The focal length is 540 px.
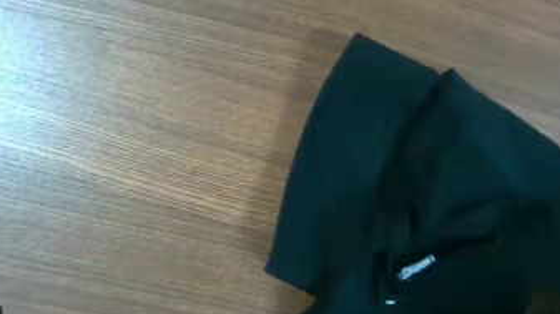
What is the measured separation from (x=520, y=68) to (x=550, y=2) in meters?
0.07

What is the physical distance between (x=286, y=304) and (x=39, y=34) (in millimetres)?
267

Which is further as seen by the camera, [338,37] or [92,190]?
[338,37]

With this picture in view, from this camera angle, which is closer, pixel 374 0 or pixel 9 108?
pixel 9 108

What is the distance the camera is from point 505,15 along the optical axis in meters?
0.44

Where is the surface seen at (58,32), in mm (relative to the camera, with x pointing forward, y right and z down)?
(382, -160, -90)

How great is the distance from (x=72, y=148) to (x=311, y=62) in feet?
0.61

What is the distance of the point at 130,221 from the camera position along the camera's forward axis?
387 millimetres

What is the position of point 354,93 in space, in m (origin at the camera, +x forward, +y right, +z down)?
(0.398, 0.055, -0.047)

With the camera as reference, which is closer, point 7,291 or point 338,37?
point 7,291

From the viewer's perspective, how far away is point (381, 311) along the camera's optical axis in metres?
0.40

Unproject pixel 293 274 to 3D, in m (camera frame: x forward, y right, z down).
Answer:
(0.397, 0.009, 0.085)

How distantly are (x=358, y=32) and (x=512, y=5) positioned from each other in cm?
13.6

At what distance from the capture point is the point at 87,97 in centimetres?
38.4

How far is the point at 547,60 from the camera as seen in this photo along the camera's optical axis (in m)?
0.45

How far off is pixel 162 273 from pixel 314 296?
0.369 ft

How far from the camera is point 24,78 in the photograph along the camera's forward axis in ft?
1.24

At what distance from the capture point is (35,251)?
37.6 cm

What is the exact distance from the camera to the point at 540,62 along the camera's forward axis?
17.52 inches

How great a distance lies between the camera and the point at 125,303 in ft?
1.26

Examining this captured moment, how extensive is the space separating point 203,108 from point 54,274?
157 millimetres
